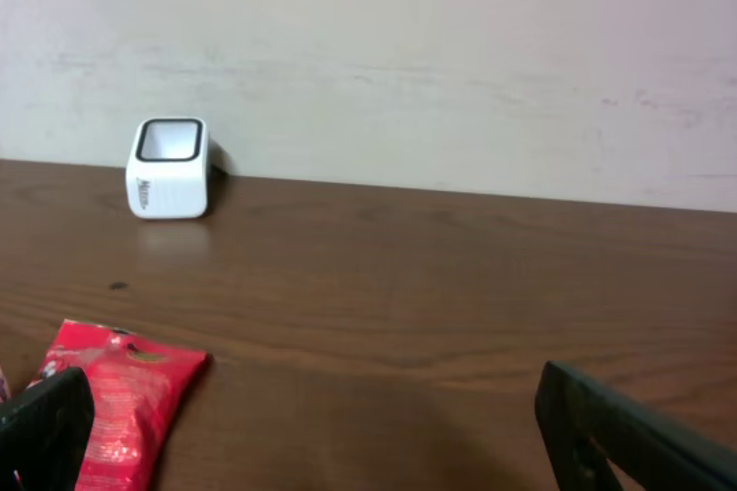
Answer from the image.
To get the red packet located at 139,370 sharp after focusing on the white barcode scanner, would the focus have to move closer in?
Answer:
yes
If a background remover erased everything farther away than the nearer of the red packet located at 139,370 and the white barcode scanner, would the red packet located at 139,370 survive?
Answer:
yes
